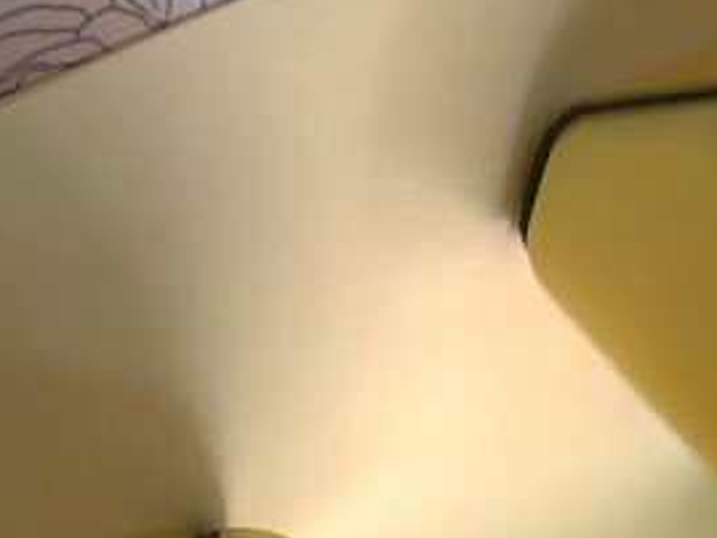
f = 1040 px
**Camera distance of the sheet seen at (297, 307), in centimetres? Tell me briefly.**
8.9 centimeters or so.

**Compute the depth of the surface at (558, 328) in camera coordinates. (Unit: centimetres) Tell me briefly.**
11.6 centimeters.

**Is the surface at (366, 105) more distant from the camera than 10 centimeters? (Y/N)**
N

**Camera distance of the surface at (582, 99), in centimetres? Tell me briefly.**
About 10.3 centimeters from the camera.

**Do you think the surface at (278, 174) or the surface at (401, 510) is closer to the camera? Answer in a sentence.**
The surface at (278, 174) sits closer.

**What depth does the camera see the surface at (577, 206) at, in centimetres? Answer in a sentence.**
That's 9.6 centimeters.

